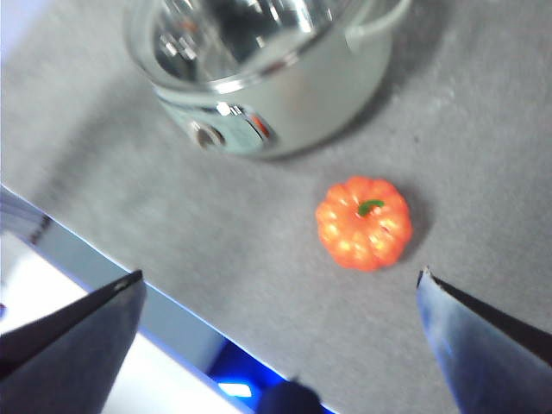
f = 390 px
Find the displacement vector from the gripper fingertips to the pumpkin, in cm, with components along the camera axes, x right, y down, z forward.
(6.6, -1.0, 18.2)

